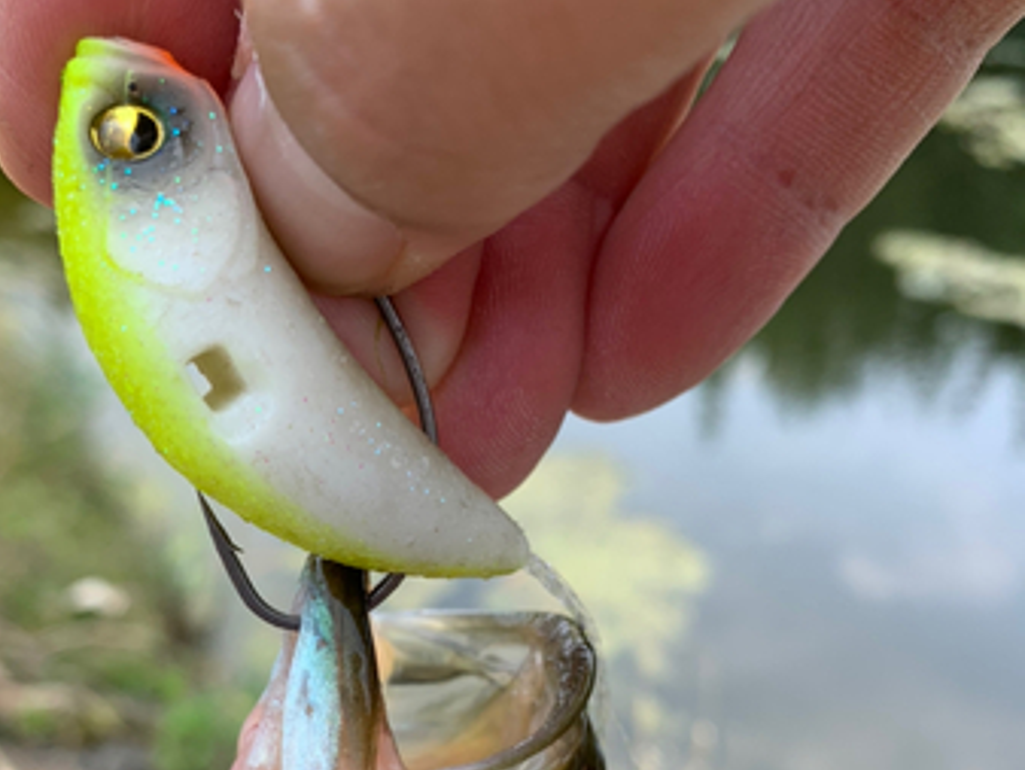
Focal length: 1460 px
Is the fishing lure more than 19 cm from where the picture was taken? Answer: No.
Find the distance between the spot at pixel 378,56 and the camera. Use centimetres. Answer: Around 9.5 cm.
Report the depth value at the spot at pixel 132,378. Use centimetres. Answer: Around 11.4 cm.
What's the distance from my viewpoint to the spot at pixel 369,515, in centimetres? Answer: Around 11.9 cm.
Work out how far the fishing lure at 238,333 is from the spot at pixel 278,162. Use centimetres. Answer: Around 1.3 cm.
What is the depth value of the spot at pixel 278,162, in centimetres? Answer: Around 11.2 cm.
